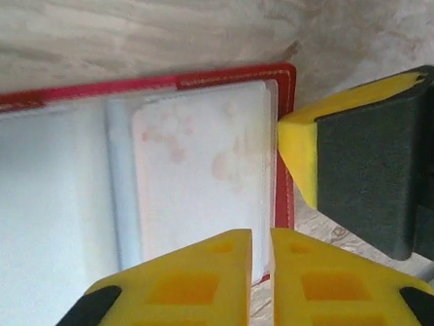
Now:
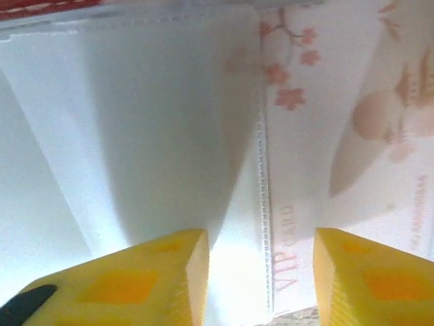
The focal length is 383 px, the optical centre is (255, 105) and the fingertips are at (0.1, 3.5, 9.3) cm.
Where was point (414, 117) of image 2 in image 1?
[244, 164]
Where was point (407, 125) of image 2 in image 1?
[241, 169]
